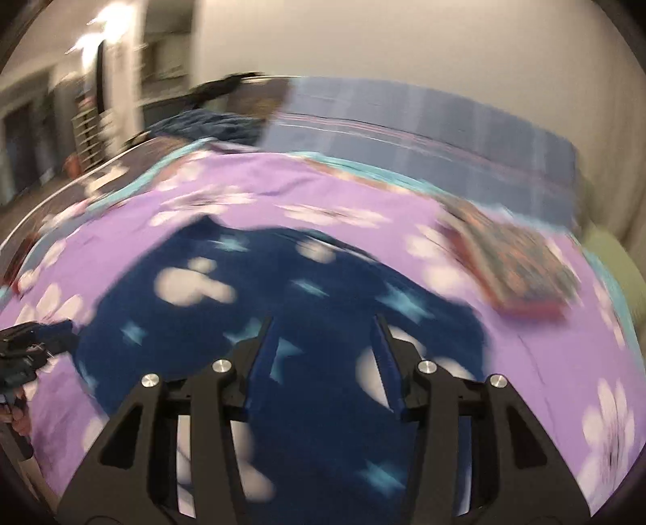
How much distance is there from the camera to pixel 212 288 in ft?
0.773

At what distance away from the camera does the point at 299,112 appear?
98.1cm

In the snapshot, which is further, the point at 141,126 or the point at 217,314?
the point at 141,126

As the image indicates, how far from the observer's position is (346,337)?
0.673ft

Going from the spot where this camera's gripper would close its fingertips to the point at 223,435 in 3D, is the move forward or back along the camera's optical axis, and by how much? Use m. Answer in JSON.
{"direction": "back", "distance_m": 0.081}

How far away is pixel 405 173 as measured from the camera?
86.3 centimetres

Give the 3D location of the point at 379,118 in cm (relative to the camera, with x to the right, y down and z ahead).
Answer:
(23.1, -56.7, 89.8)

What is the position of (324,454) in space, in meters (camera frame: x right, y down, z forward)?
(0.000, 0.126, 0.120)

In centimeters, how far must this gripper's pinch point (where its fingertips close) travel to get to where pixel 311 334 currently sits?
8.1

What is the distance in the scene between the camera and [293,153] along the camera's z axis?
2.703 ft

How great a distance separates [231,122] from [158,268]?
104.8cm

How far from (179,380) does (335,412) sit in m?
0.117

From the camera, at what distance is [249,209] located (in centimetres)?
48.5

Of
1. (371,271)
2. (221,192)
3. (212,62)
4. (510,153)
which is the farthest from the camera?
(212,62)

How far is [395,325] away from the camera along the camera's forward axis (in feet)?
0.764

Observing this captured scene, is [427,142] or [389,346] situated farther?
[427,142]

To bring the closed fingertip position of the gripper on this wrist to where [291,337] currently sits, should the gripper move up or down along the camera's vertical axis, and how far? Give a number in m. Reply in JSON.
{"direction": "down", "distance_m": 0.031}

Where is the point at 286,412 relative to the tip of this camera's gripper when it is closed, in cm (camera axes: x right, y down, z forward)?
(-2.7, 6.9, 1.5)

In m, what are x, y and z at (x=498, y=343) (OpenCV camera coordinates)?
(0.220, 0.111, 0.243)

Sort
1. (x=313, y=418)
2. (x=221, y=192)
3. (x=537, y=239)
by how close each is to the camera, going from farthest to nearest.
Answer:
1. (x=221, y=192)
2. (x=537, y=239)
3. (x=313, y=418)

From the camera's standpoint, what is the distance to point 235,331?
0.196 metres

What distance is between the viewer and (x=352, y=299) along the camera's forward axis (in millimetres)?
249

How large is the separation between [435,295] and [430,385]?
249mm

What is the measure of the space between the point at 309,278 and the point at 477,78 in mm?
1263

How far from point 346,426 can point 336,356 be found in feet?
0.196

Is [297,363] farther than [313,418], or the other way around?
[297,363]

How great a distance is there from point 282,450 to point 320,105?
3.810ft
